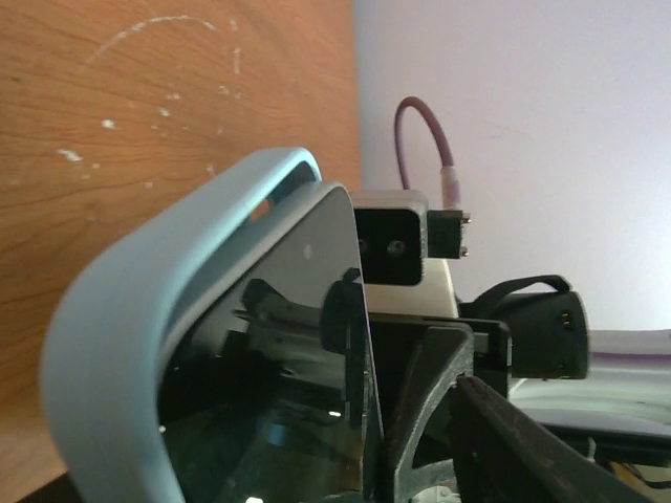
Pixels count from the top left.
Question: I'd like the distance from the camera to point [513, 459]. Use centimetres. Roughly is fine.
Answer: 6 centimetres

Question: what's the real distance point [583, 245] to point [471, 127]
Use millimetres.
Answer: 272 millimetres

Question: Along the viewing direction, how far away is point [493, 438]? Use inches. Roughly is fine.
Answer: 3 inches

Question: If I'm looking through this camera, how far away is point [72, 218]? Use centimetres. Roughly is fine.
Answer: 16 centimetres

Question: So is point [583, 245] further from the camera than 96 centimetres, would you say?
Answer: no

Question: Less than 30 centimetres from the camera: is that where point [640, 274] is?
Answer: no

